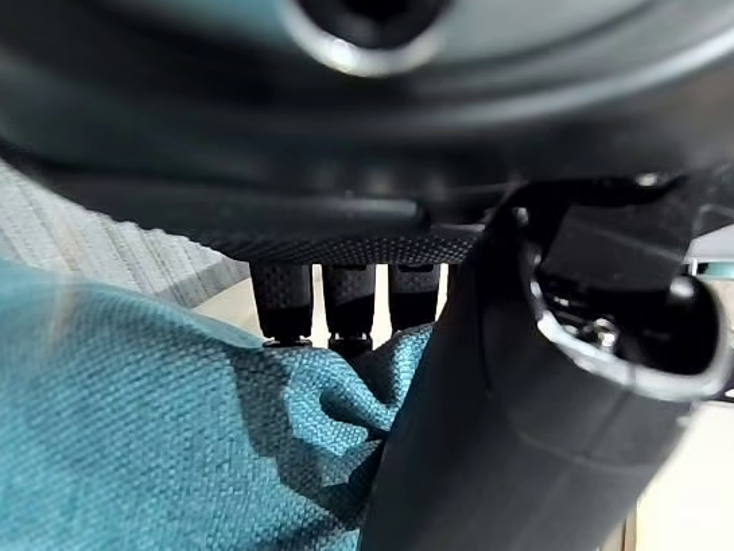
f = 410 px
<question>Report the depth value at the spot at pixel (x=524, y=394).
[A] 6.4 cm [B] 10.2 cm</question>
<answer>A</answer>
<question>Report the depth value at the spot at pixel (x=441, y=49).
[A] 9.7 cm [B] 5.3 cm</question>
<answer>B</answer>
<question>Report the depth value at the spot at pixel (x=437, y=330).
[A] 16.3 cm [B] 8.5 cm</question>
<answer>B</answer>
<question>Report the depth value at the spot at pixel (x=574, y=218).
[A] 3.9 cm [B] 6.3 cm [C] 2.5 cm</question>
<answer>B</answer>
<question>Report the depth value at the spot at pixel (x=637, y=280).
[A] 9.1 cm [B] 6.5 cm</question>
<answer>B</answer>
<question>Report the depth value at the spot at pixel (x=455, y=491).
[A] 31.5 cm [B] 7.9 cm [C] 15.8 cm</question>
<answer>B</answer>
